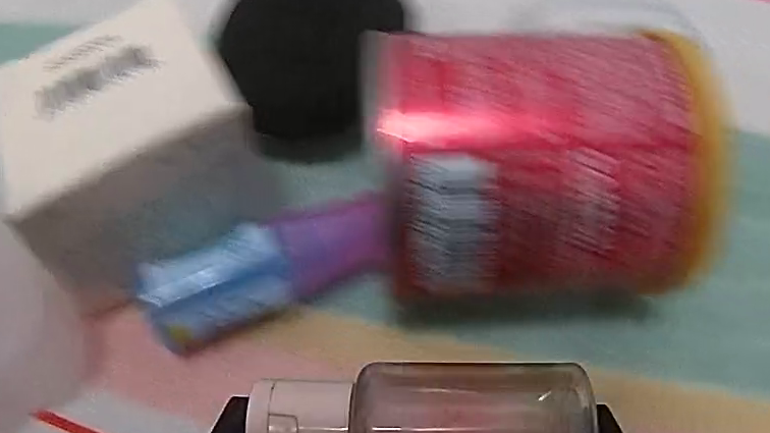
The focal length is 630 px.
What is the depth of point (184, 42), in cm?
12.1
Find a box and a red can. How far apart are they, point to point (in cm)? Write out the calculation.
Box: pixel (123, 151), depth ≈ 10.8 cm
Red can: pixel (542, 160), depth ≈ 10.0 cm
Difference across the image ≈ 7.5 cm
Depth difference = 10.8 − 10.0 = 0.8 cm
Straight-line distance = √(difference across the image² + depth difference²) = √(7.5² + 0.8²) = 7.5 cm
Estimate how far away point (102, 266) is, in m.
0.121
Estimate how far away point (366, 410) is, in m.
0.108
